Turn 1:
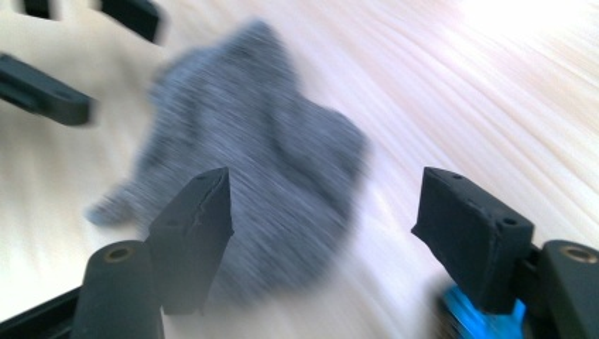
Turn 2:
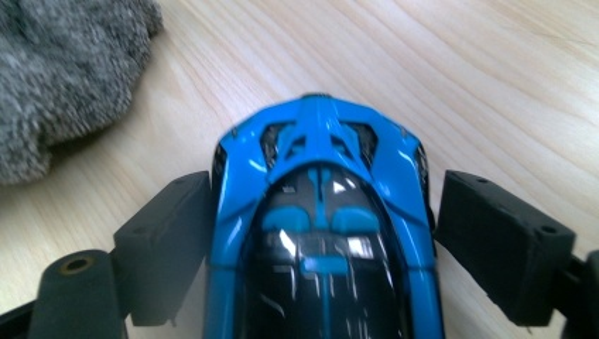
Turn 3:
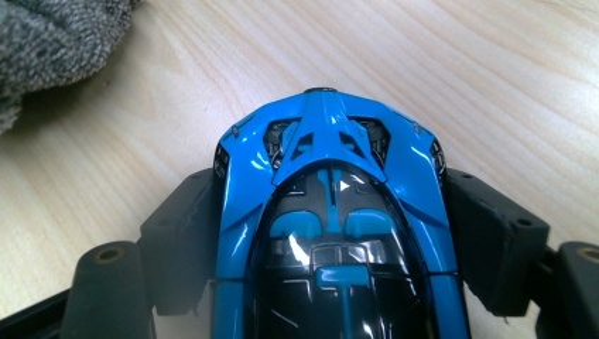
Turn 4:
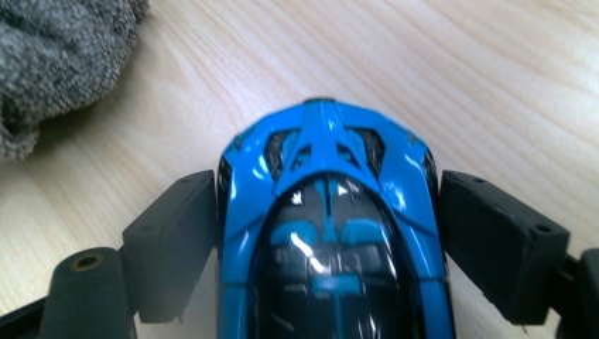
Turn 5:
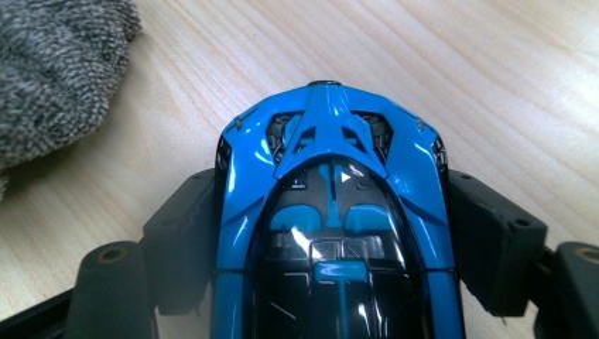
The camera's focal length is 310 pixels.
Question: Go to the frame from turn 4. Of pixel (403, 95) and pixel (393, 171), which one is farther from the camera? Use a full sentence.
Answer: Checking pixel (393, 171) against pixel (403, 95), the farther from the camera turns out to be pixel (403, 95).

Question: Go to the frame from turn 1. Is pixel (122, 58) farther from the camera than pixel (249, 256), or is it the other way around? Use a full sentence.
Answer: Between pixel (122, 58) and pixel (249, 256), the more distant from the lens is pixel (122, 58).

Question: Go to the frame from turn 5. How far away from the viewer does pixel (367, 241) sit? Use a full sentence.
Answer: The camera is separated from pixel (367, 241) by 68 mm.

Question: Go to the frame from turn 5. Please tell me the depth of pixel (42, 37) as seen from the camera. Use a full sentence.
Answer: The estimated depth of pixel (42, 37) from the camera is 97 mm.

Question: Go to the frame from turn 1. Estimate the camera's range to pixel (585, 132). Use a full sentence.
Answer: Measured from the camera, pixel (585, 132) is 186 mm away.

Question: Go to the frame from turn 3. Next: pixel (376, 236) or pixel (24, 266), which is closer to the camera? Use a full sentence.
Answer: Looking at pixel (376, 236) and pixel (24, 266), the camera sits closer to pixel (376, 236).

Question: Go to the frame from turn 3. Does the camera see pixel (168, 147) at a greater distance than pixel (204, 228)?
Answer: yes

